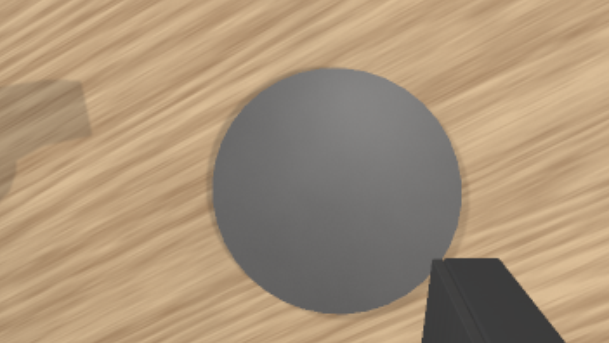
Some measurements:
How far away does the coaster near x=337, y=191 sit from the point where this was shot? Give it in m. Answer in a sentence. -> The coaster near x=337, y=191 appears at a camera distance of 0.24 meters.
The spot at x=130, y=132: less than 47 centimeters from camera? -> yes
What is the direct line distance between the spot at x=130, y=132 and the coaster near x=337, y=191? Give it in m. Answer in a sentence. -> The distance of the spot at x=130, y=132 from the coaster near x=337, y=191 is about 0.09 meters.
